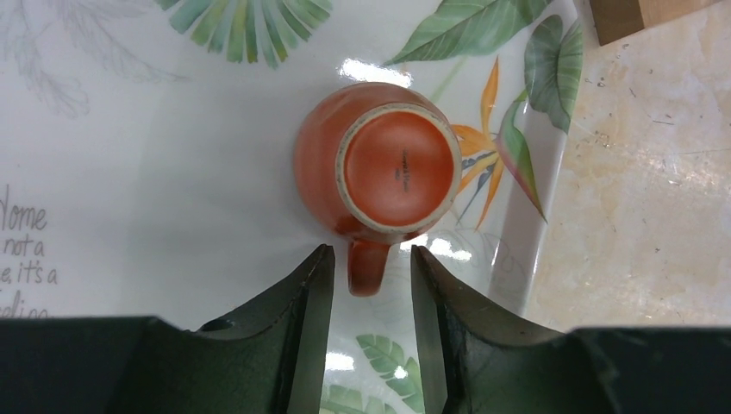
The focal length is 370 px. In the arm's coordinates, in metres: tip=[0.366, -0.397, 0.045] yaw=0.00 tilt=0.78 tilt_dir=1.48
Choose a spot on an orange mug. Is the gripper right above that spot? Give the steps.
Orange mug: at (377, 150)
Going straight down, the gripper lands at: (371, 255)
Error right in the image ≈ -0.003 m
Error up in the image ≈ 0.039 m
Image right, in the arm's axes = (cos(yaw), sin(yaw)) = (cos(0.00), sin(0.00)) = (1.000, 0.000)
Image up, in the arm's axes = (-sin(yaw), cos(yaw)) = (0.000, 1.000)
Move = error right * image right + error up * image up = -0.003 * (1.000, 0.000) + 0.039 * (0.000, 1.000) = (-0.003, 0.039) m
Goal = tip + move = (0.366, -0.397) + (-0.003, 0.039) = (0.363, -0.358) m
Distance to move = sqrt((-0.003)^2 + 0.039^2) = 0.039 m
Lined up (within 0.02 m)? 0.039 >= 0.02, so no
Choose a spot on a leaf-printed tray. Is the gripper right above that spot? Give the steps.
Leaf-printed tray: at (165, 90)
Going straight down, the gripper lands at: (371, 255)
Error right in the image ≈ -0.081 m
Error up in the image ≈ 0.065 m
Image right, in the arm's axes = (cos(yaw), sin(yaw)) = (cos(0.00), sin(0.00)) = (1.000, 0.000)
Image up, in the arm's axes = (-sin(yaw), cos(yaw)) = (0.000, 1.000)
Move = error right * image right + error up * image up = -0.081 * (1.000, 0.000) + 0.065 * (0.000, 1.000) = (-0.081, 0.065) m
Goal = tip + move = (0.366, -0.397) + (-0.081, 0.065) = (0.285, -0.332) m
Distance to move = sqrt((-0.081)^2 + 0.065^2) = 0.104 m
Lined up (within 0.02 m)? 0.104 >= 0.02, so no
